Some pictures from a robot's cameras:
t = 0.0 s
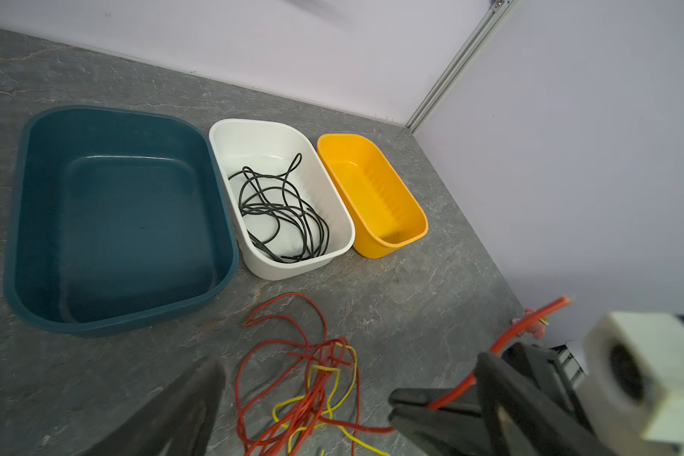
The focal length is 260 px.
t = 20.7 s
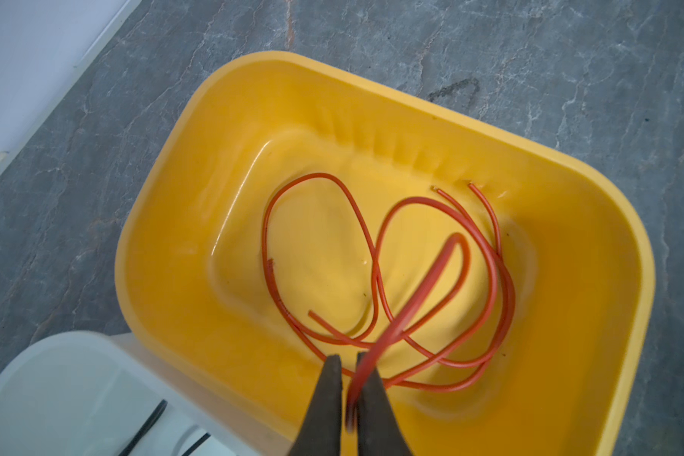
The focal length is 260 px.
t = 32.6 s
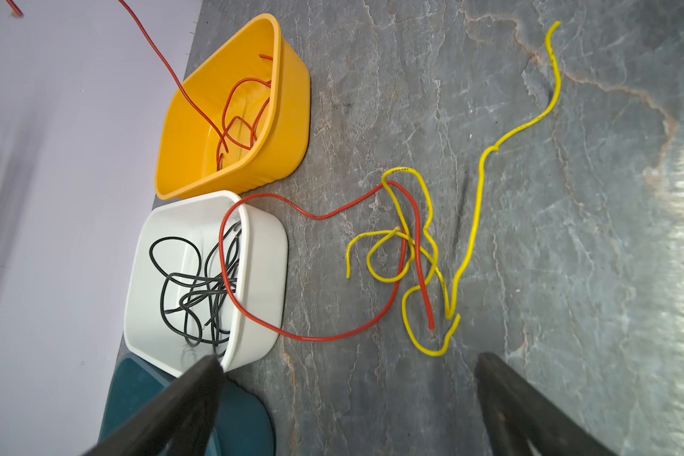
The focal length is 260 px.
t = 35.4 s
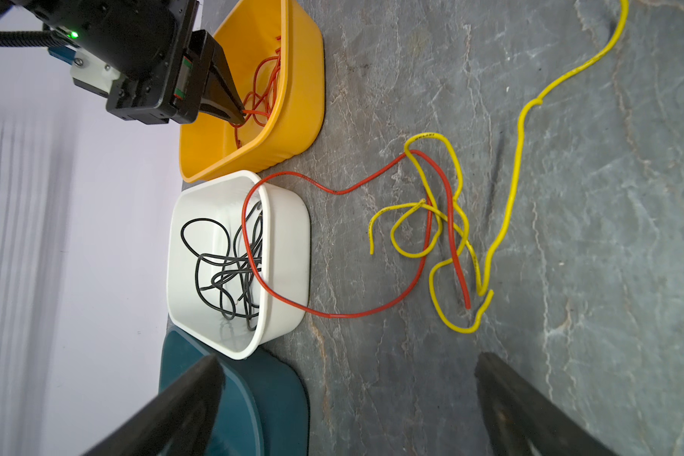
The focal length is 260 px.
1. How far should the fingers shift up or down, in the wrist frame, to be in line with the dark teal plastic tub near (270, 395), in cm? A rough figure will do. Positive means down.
14
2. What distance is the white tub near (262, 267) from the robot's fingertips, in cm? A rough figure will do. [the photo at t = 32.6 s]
16
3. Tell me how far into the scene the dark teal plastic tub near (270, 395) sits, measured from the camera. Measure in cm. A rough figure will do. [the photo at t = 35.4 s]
23
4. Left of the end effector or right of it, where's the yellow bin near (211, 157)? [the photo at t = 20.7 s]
left
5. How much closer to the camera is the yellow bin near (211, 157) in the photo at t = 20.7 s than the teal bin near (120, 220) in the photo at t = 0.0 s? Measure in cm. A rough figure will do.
14
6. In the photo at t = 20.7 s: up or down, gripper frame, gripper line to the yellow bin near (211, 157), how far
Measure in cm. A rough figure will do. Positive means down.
-5
